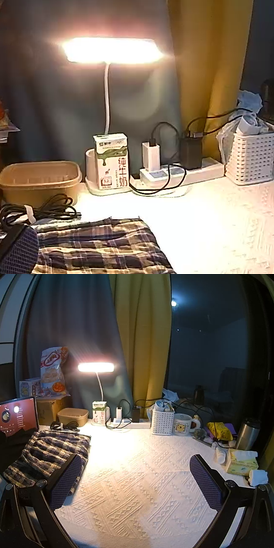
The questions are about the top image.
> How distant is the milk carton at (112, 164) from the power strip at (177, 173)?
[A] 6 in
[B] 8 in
[A]
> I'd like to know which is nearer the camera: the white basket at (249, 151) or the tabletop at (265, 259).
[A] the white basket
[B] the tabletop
[B]
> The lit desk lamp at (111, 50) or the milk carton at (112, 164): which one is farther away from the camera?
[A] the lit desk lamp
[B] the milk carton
[B]
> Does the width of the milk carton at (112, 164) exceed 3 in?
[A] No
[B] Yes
[A]
